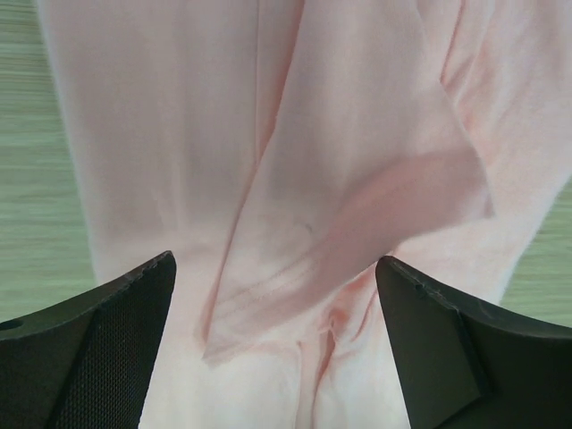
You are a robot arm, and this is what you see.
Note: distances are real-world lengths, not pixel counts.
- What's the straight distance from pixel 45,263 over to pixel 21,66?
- Approx. 92 mm.
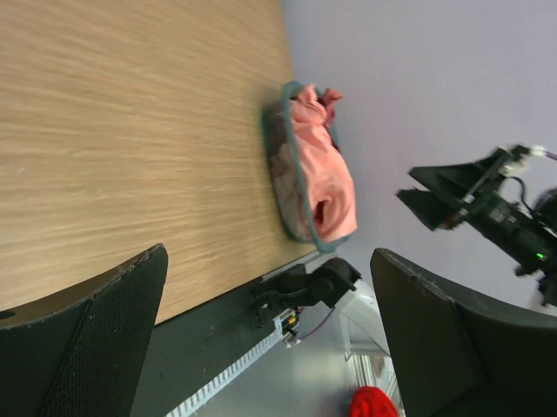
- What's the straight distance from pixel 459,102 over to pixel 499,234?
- Approx. 423 mm.
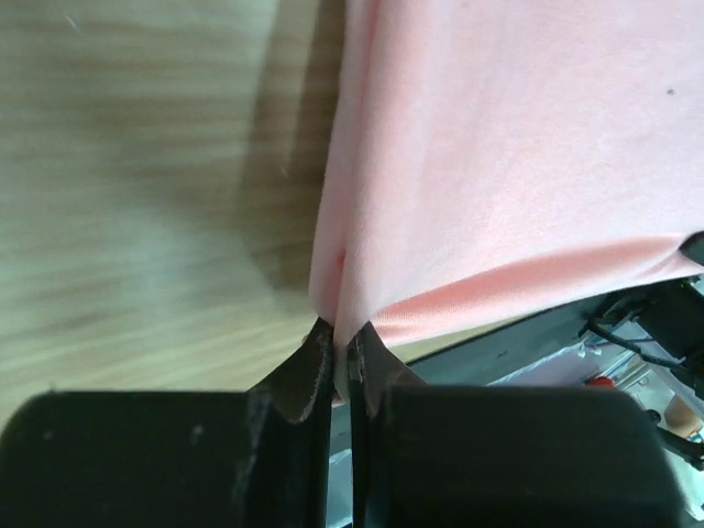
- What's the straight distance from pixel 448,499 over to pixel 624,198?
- Approx. 206 mm.
